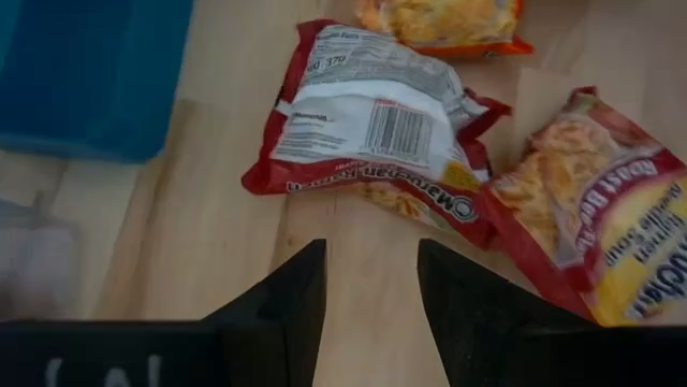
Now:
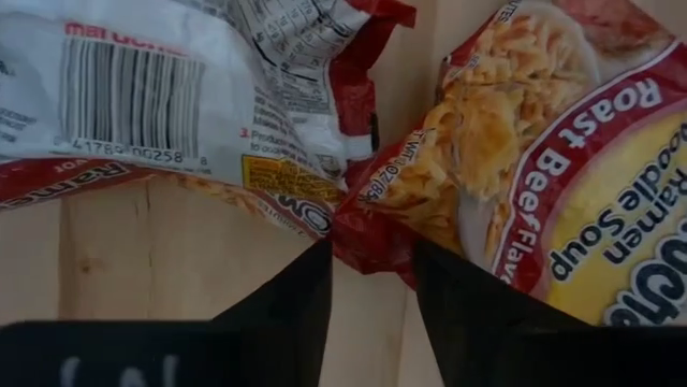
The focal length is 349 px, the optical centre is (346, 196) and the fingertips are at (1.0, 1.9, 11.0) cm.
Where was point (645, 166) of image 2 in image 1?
[652, 206]
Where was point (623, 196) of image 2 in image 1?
[640, 221]
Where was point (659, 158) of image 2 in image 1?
[660, 203]
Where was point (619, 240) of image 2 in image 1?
[642, 248]
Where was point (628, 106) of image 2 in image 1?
[638, 172]
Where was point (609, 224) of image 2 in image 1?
[634, 237]
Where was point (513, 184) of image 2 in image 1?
[577, 206]
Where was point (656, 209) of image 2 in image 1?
[661, 231]
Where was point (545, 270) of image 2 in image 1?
[601, 258]
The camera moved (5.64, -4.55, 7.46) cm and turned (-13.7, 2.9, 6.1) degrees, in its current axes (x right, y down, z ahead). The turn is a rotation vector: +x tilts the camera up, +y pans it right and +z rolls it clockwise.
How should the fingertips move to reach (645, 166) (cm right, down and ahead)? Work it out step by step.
Same point in image 1: (652, 206)
Lens distortion: small
Without the rotation = (652, 206) rotated by (13.7, -2.9, -6.1) degrees = (626, 91)
Parallax in y = 91 − 166 = -75 px
Pixels from centre = 91 − 196 = -105 px
Depth = (focal length × move down − pixels from centre × move ahead) ÷ parallax = (349 × (-4.55) − (-105) × 7.46) ÷ (-75) = (-1587.95 − (-783.3)) ÷ (-75) = -804.65 ÷ (-75) = 10.7 cm
Right of the camera ≈ 9.3 cm
Down from the camera ≈ -1.0 cm
Offset = (right, down, depth) − fingertips = (9.3, -1.0, 10.7) − (1.0, 1.9, 11.0) = (8.3, -2.9, -0.3) cm
Between the fingers? no
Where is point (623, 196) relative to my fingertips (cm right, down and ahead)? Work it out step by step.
Same point in image 1: (640, 221)
Lens distortion: small
Without the rotation = (640, 221) rotated by (13.7, -2.9, -6.1) degrees = (614, 108)
Parallax in y = 108 − 196 = -88 px
Pixels from centre = 108 − 196 = -88 px
Depth = (focal length × move down − pixels from centre × move ahead) ÷ parallax = (349 × (-4.55) − (-88) × 7.46) ÷ (-88) = (-1587.95 − (-656.48)) ÷ (-88) = -931.47 ÷ (-88) = 10.6 cm
Right of the camera = (x − centre x) × depth ÷ focal length = (623 − 346) × 10.6 ÷ 349 = 8.4 cm
Down from the camera = (y − centre y) × depth ÷ focal length = (196 − 196) × 10.6 ÷ 349 = 0.0 cm
Offset = (right, down, depth) − fingertips = (8.4, 0.0, 10.6) − (1.0, 1.9, 11.0) = (7.4, -1.9, -0.4) cm
Between the fingers? no
